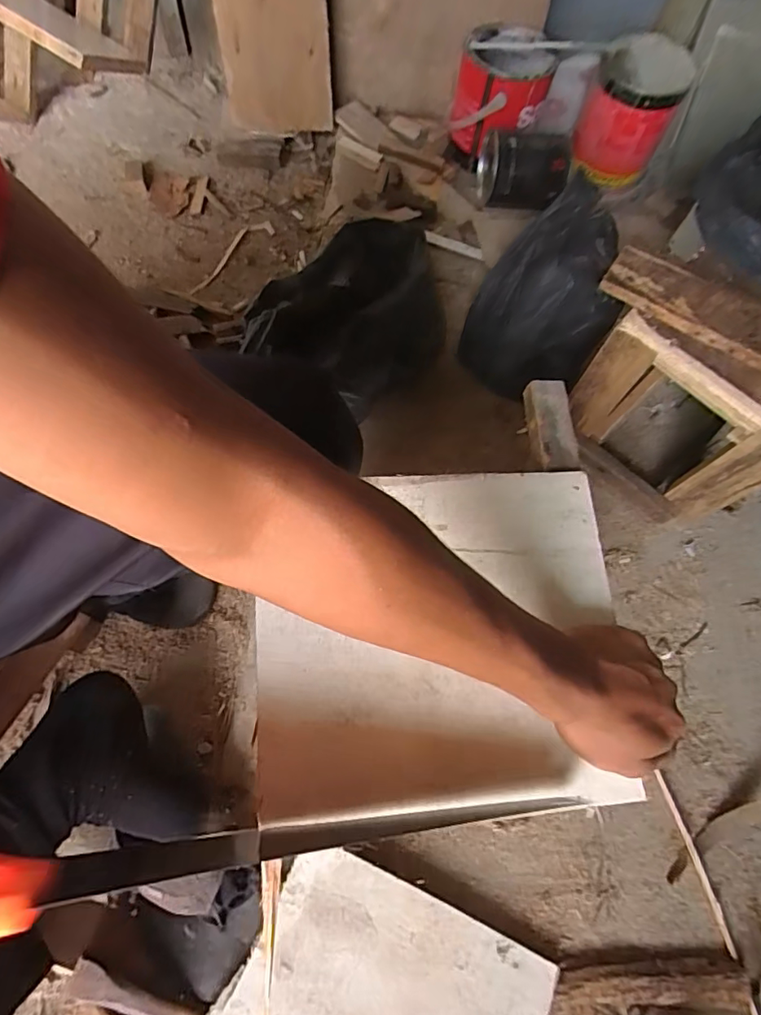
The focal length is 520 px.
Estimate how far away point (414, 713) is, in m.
0.38
